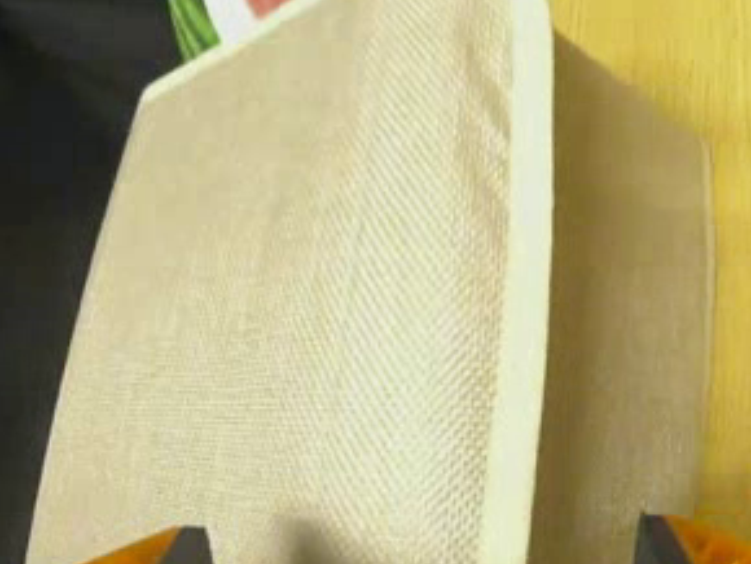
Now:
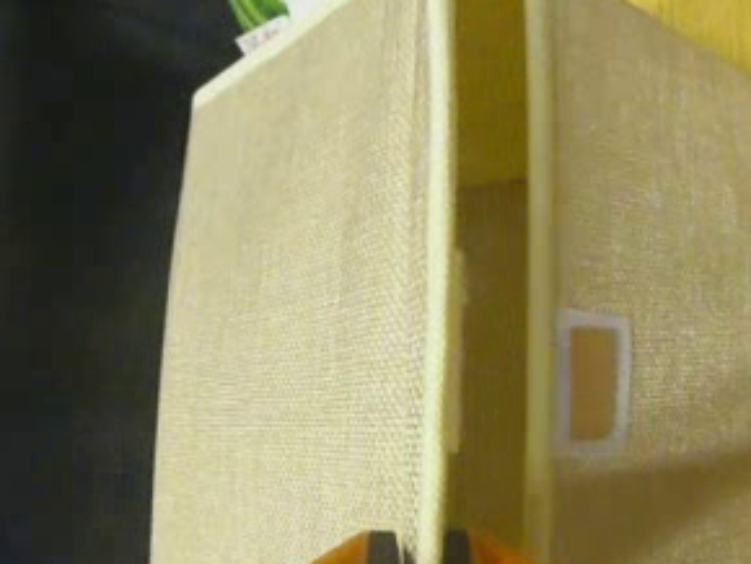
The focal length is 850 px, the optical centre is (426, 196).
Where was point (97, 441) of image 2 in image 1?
[12, 487]
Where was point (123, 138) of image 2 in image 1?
[63, 194]
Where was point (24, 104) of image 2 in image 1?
out of view
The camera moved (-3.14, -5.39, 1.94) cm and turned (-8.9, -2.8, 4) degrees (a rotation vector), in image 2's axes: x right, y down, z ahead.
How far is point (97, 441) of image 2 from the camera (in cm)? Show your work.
Match in image 1: (12, 487)
Lens distortion: too large to triangulate
Estimated depth ≈ 101.1 cm
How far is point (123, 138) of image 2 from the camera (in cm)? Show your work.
Match in image 1: (63, 194)
Lens distortion: too large to triangulate
Estimated depth ≈ 111.3 cm
